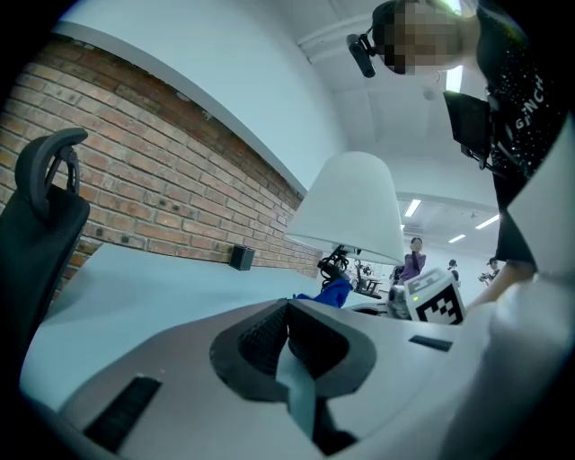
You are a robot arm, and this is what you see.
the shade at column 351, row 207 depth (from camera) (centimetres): 16.9
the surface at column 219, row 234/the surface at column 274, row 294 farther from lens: surface at column 219, row 234
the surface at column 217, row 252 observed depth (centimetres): 69.0
